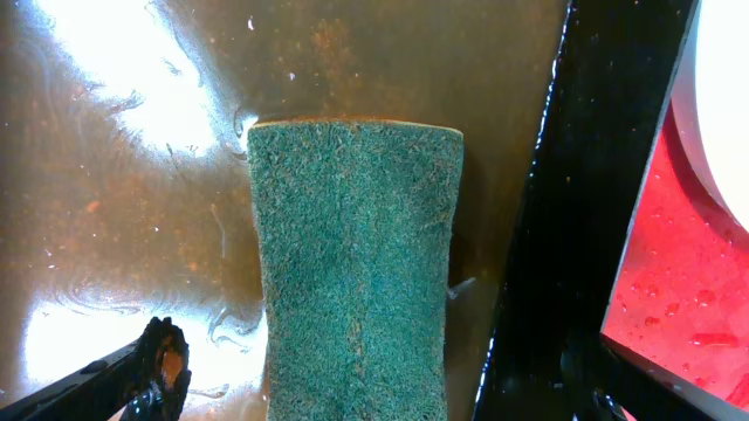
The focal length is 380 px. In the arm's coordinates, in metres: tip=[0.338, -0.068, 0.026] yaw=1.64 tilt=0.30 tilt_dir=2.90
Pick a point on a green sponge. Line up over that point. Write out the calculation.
Green sponge: pixel (357, 270)
Where the gripper would land: (370, 335)
Offset right in the picture: about -0.003 m
Offset up in the picture: about 0.017 m
Picture right, in the arm's axes = (cos(yaw), sin(yaw)) = (cos(1.64), sin(1.64)) = (-0.069, 0.998)
Picture up, in the arm's axes = (-sin(yaw), cos(yaw)) = (-0.998, -0.069)
Move = offset right * picture right + offset up * picture up = -0.003 * (-0.069, 0.998) + 0.017 * (-0.998, -0.069) = (-0.017, -0.004) m
Goal = tip + move = (0.338, -0.068) + (-0.017, -0.004) = (0.321, -0.072) m
Length of the move = sqrt((-0.017)^2 + (-0.004)^2) = 0.017 m
Lined up to begin with (within 0.02 m)? 0.017 < 0.02, so yes
